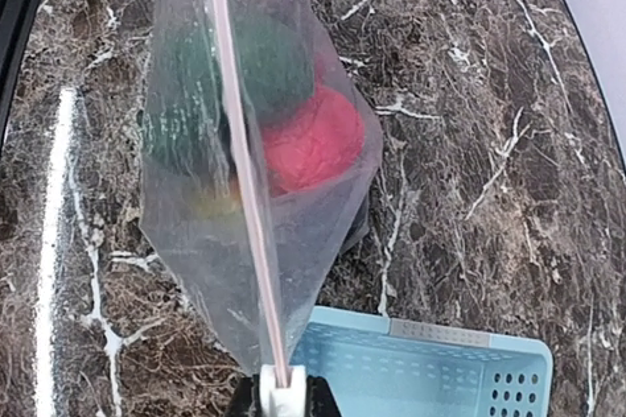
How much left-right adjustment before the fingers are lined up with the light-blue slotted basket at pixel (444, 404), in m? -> right 0.138
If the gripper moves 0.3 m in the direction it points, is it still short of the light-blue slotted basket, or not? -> No.
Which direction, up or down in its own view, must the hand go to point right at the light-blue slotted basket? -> down
